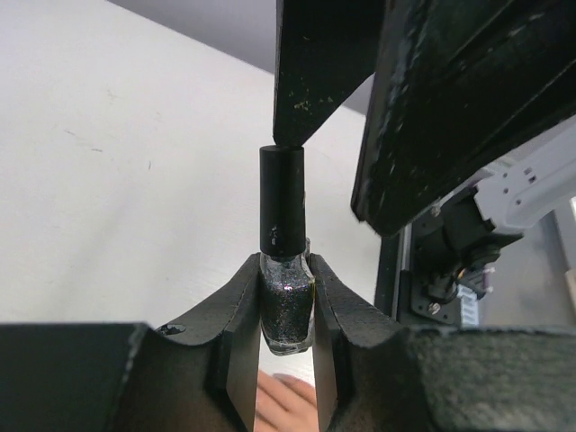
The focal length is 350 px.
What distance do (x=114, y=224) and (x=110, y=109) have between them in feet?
0.603

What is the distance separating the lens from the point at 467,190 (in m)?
0.437

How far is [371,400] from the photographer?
0.050 meters

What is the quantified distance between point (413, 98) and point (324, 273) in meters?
0.068

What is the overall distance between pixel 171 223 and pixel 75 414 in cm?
43.2

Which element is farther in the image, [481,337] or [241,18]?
[241,18]

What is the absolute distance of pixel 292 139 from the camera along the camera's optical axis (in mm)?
149

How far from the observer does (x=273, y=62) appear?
2.223 ft

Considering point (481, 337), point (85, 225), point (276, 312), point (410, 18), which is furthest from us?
point (85, 225)

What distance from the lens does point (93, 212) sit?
16.40 inches

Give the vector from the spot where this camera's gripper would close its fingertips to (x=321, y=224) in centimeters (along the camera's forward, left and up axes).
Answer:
(36.7, -4.8, 1.3)

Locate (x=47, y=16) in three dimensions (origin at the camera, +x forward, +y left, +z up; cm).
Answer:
(53.9, 37.5, 31.6)

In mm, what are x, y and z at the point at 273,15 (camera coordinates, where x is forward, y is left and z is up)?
(613, 30, 359)

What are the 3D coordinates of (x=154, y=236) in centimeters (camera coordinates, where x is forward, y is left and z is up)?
(42.7, 16.4, -1.8)

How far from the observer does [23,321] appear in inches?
13.53

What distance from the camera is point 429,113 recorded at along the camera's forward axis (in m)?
0.073

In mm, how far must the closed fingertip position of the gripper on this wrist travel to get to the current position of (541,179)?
335

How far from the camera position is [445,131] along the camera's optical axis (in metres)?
0.075

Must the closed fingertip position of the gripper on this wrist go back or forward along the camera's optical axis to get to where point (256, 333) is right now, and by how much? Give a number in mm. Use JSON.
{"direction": "back", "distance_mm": 29}

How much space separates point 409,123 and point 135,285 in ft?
1.269

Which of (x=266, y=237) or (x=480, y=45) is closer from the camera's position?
(x=480, y=45)

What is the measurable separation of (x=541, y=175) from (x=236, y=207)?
1.162ft

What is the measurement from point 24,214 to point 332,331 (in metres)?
0.441

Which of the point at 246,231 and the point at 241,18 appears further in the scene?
the point at 241,18

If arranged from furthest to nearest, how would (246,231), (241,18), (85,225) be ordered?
1. (241,18)
2. (246,231)
3. (85,225)

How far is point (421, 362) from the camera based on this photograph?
0.032m

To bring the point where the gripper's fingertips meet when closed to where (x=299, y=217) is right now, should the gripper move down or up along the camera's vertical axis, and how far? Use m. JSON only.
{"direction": "up", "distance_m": 0.019}
